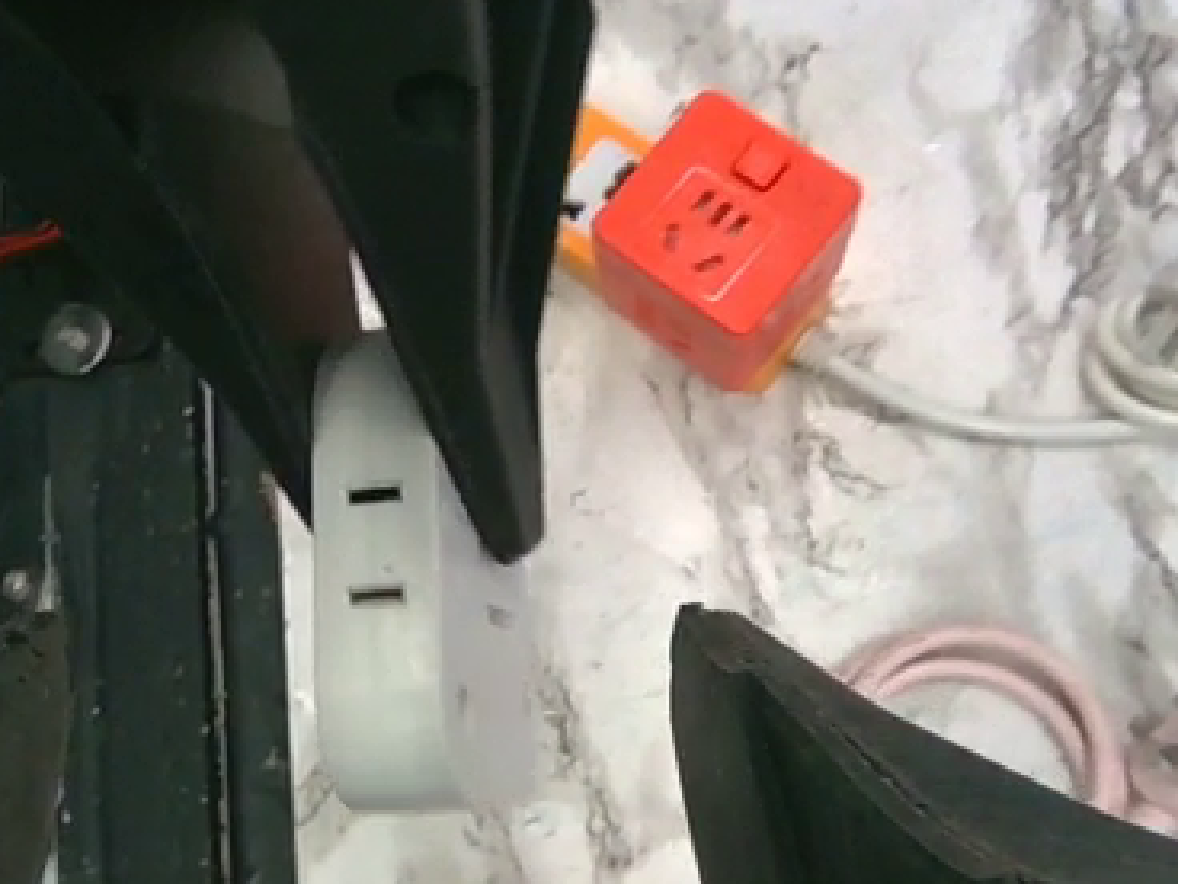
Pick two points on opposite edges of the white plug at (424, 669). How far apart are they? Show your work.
Real size ≈ 4.7 cm
Edge pixels: (424, 424), (424, 808)
Size in pixels = 808 - 424 = 384 px
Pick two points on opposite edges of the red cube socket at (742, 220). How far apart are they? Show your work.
Real size ≈ 7.3 cm
Edge pixels: (654, 338), (798, 146)
Size in pixels = √((798 - 654)² + (338 - 146)²) = 240 px
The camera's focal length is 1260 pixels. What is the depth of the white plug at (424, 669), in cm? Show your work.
Depth = focal length · real size / size in pixels = 1260 · 4.7 / 384 = 15.4 cm
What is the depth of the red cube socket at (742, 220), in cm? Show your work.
Depth = focal length · real size / size in pixels = 1260 · 7.3 / 240 = 38.3 cm
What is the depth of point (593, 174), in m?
0.444
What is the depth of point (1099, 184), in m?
0.434
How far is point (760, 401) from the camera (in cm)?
44.5
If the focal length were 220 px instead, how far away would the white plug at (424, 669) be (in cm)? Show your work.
Depth = focal length · real size / size in pixels = 220 · 4.7 / 384 = 2.7 cm
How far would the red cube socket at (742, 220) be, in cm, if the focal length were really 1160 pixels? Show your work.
Depth = focal length · real size / size in pixels = 1160 · 7.3 / 240 = 35.3 cm
